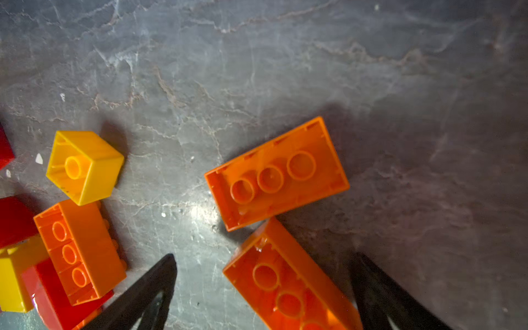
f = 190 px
1. After flipping this image so left swaps with right, is the red lego at [61, 316] on the right or left?
right
2. Going by the picture, should the orange brick at [81, 246] be shifted left or right to make it less off-centre?
right
3. If the orange brick at [81, 246] were pushed directly toward the centre of the photo, which way would it move in the image, left or right?
right
